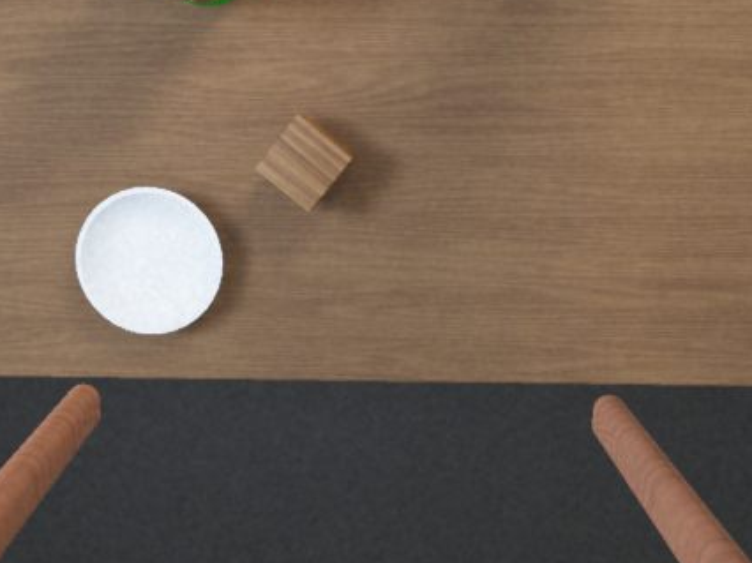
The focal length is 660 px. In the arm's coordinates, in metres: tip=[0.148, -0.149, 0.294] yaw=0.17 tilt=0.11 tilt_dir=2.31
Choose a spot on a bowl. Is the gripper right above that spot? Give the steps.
Bowl: pixel (149, 260)
Where the gripper would land: (379, 218)
Offset right in the picture: about -0.147 m
Offset up in the picture: about -0.031 m
Picture right, in the arm's axes = (cos(yaw), sin(yaw)) = (cos(0.17), sin(0.17)) = (0.986, 0.169)
Picture up, in the arm's axes = (-sin(yaw), cos(yaw)) = (-0.169, 0.986)
Move = offset right * picture right + offset up * picture up = -0.147 * (0.986, 0.169) + (-0.031) * (-0.169, 0.986) = (-0.140, -0.055) m
Goal = tip + move = (0.148, -0.149) + (-0.140, -0.055) = (0.008, -0.204) m
Length of the move = sqrt((-0.140)^2 + (-0.055)^2) = 0.150 m
Lined up (within 0.02 m)? 0.150 >= 0.02, so no
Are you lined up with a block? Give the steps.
Block: pixel (306, 161)
Where the gripper would land: (379, 218)
Offset right in the picture: about -0.041 m
Offset up in the picture: about 0.038 m
Picture right, in the arm's axes = (cos(yaw), sin(yaw)) = (cos(0.17), sin(0.17)) = (0.986, 0.169)
Picture up, in the arm's axes = (-sin(yaw), cos(yaw)) = (-0.169, 0.986)
Move = offset right * picture right + offset up * picture up = -0.041 * (0.986, 0.169) + 0.038 * (-0.169, 0.986) = (-0.047, 0.031) m
Goal = tip + move = (0.148, -0.149) + (-0.047, 0.031) = (0.101, -0.118) m
Length of the move = sqrt((-0.047)^2 + 0.031^2) = 0.056 m
Lined up (within 0.02 m)? 0.056 >= 0.02, so no
